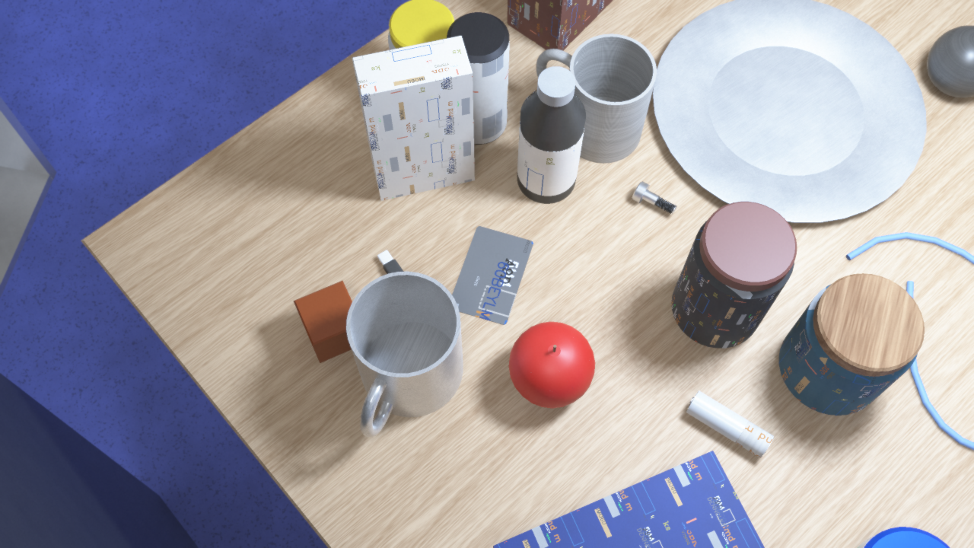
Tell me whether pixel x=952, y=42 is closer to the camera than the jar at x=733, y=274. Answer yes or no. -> No
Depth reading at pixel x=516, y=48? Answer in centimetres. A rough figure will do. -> About 101 cm
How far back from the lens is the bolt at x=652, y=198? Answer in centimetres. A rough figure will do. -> About 92 cm
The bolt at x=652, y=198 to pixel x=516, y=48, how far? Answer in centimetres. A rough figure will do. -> About 22 cm
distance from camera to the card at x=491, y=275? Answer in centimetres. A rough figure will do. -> About 90 cm
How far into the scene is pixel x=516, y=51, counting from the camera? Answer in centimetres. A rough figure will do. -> About 101 cm
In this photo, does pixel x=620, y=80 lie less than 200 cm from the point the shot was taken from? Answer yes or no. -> Yes
